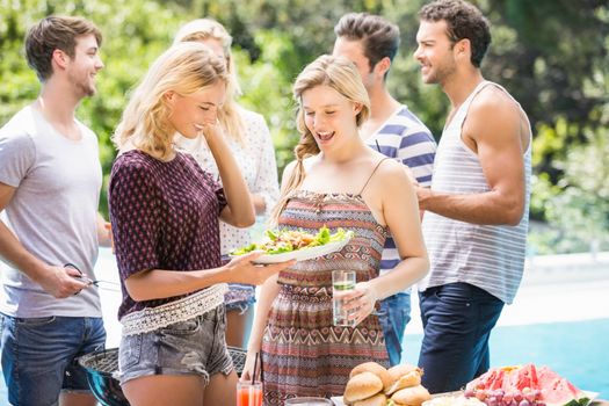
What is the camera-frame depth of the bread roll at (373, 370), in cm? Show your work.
Edges: (350, 371), (391, 383)
Physical span across the view ≈ 10.7 cm
Span in pixels = sqrt((391 - 350)^2 + (383 - 371)^2) = 43 px
Focal length ≈ 1940 px
Depth = focal length * physical span / span in pixels = 1940 * 10.7 / 43 = 482.7 cm
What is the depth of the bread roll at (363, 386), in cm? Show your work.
Edges: (343, 395), (382, 382)
Physical span across the view ≈ 10.1 cm
Span in pixels = sqrt((382 - 343)^2 + (395 - 382)^2) = 41 px
Depth = focal length * physical span / span in pixels = 1940 * 10.1 / 41 = 477.9 cm
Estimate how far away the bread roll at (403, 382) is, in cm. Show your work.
Edges: (385, 392), (420, 379)
Physical span across the view ≈ 9.3 cm
Span in pixels = sqrt((420 - 385)^2 + (392 - 379)^2) = 37 px
Depth = focal length * physical span / span in pixels = 1940 * 9.3 / 37 = 487.6 cm
